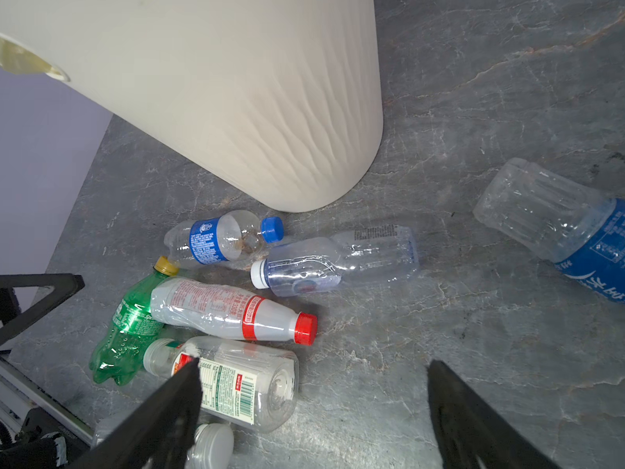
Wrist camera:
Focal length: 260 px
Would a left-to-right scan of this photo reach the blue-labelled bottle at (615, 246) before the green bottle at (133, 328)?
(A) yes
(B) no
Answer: (B) no
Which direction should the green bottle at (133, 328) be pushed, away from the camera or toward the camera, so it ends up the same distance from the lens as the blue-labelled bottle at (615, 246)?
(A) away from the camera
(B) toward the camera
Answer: (B) toward the camera
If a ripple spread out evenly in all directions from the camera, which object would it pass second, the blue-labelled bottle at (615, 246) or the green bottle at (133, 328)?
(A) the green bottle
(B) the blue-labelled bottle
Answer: (A) the green bottle
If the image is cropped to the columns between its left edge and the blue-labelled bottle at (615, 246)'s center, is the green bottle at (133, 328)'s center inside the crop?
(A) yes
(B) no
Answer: (A) yes
